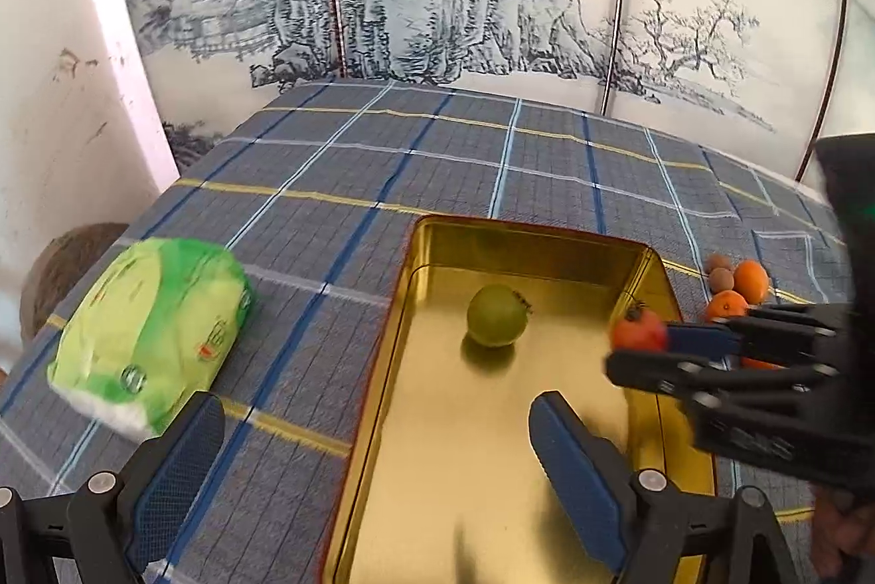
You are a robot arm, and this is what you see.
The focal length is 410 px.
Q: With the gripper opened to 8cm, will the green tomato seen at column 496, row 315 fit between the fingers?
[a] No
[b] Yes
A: b
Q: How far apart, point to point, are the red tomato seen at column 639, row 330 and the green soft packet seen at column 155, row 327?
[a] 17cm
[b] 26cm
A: b
